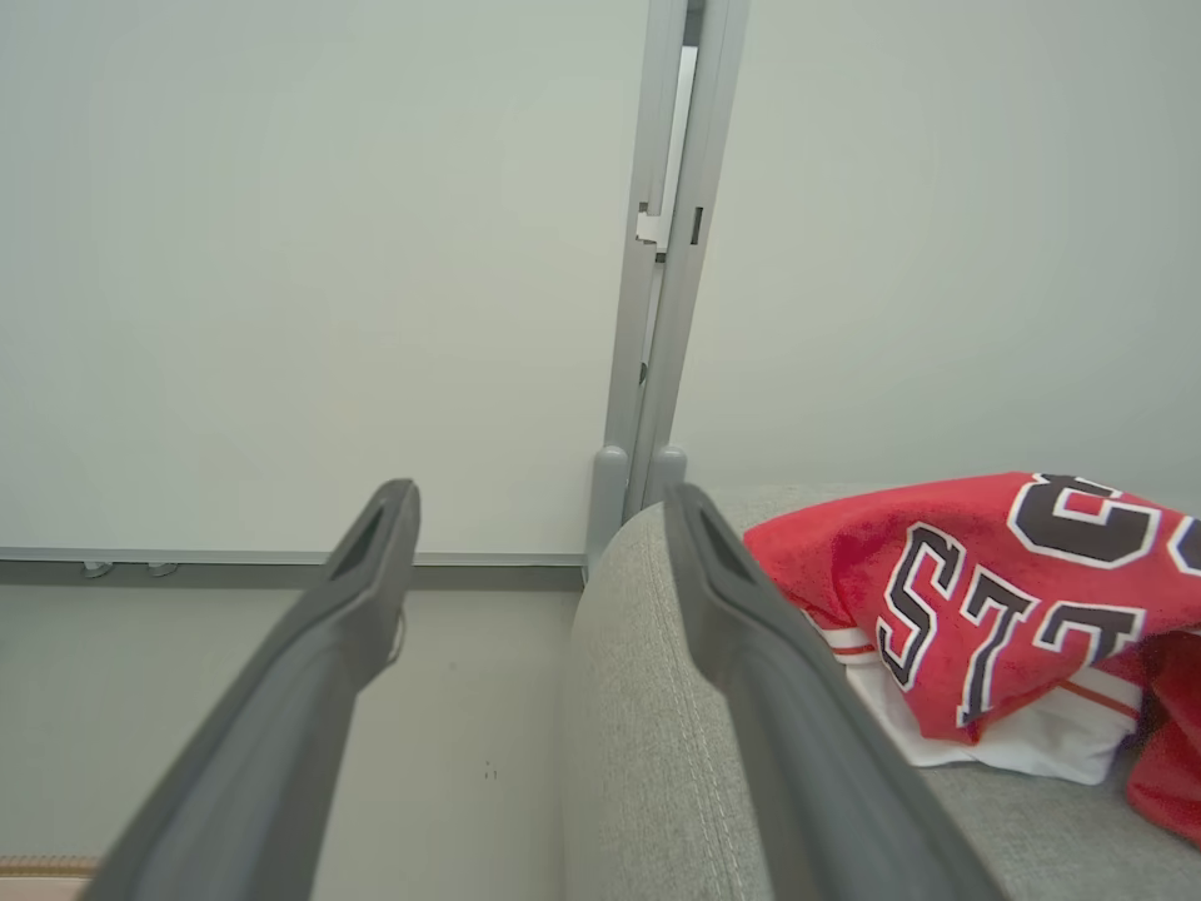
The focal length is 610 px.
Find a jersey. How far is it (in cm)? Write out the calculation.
Position in the image: (1020, 588)
Edges: (998, 767), (1090, 480)
Size in pixels = sqrt((1090 - 998)^2 + (767 - 480)^2) = 301 px
True size ≈ 11.6 cm
Distance from the camera = focal length * true size / size in pixels = 610 * 11.6 / 301 = 23.5 cm
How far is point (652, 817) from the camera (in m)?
0.271
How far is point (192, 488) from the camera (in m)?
0.720
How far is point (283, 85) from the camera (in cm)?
52.7
